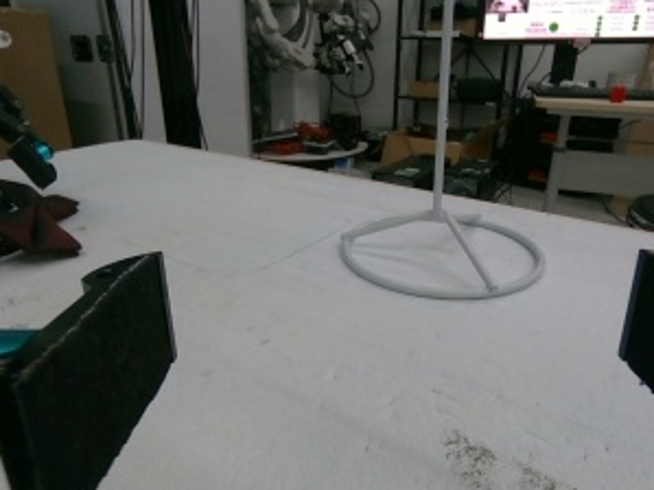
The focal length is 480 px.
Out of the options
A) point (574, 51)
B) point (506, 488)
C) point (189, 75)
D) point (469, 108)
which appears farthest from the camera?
point (469, 108)

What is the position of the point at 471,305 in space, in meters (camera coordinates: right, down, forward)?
(0.081, 0.034, 0.264)

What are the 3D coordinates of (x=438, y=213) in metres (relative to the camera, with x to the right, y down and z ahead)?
(0.078, -0.022, 0.327)

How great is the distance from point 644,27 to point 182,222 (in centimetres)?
160.7

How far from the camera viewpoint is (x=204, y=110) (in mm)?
2471

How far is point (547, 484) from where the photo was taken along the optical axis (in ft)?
0.506

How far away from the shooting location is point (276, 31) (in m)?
2.834

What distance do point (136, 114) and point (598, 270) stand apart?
4.349ft

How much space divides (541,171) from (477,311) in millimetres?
2754

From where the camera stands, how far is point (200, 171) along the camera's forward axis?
0.543 meters

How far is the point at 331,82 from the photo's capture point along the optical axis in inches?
145.52

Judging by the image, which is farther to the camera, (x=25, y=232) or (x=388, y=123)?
(x=388, y=123)

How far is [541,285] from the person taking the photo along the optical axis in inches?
11.19

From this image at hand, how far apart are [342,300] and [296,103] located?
314.1 centimetres

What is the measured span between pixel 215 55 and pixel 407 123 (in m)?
1.531

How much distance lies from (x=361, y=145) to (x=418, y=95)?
20.04 inches

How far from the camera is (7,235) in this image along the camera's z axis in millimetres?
324

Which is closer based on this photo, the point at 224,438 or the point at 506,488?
the point at 506,488

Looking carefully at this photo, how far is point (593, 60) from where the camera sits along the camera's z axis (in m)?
2.617

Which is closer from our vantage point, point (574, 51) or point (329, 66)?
point (574, 51)

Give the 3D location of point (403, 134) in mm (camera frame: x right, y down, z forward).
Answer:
(456, -654, 2810)

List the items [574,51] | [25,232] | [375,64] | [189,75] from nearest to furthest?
1. [25,232]
2. [189,75]
3. [574,51]
4. [375,64]

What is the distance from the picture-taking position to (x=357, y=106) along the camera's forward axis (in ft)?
12.051
